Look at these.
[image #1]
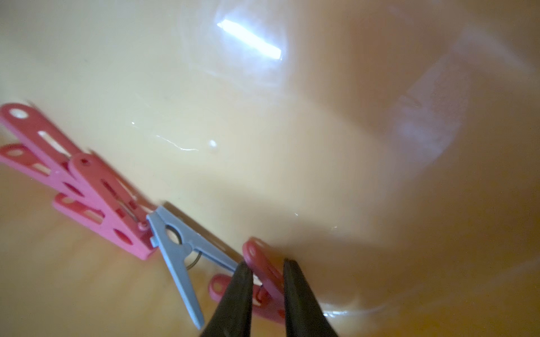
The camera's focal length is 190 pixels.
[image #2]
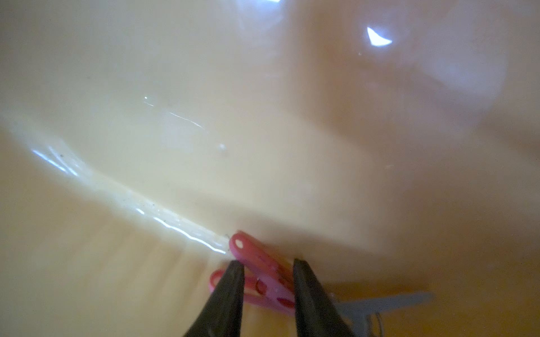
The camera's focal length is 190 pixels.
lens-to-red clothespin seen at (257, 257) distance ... 4.1 inches.
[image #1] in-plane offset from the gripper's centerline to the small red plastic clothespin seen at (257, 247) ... Left 0.2 inches, up 0.4 inches.
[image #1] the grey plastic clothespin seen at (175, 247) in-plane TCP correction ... Left 1.9 inches, up 0.3 inches.
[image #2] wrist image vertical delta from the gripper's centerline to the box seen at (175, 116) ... Up 2.7 inches.
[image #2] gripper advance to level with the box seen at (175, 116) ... 0.6 inches.
